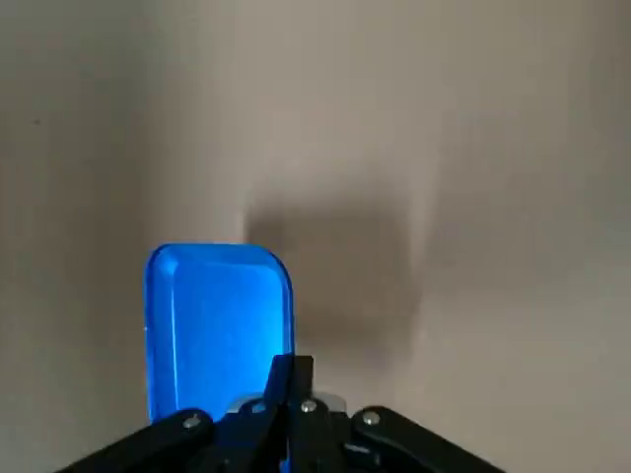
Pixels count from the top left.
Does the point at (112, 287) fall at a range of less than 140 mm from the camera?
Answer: no
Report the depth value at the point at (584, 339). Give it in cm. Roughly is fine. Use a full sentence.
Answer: The distance from the camera to the point at (584, 339) is 19 cm.
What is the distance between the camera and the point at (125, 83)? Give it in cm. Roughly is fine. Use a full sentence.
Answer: In this image, the depth of the point at (125, 83) is roughly 25 cm.
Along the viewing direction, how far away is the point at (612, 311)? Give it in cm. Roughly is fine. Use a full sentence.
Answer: The range from the camera to the point at (612, 311) is 19 cm.
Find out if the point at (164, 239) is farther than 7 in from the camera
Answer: yes
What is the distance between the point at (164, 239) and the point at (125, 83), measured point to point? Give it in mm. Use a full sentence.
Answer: From the point at (164, 239) to the point at (125, 83) it is 106 mm.
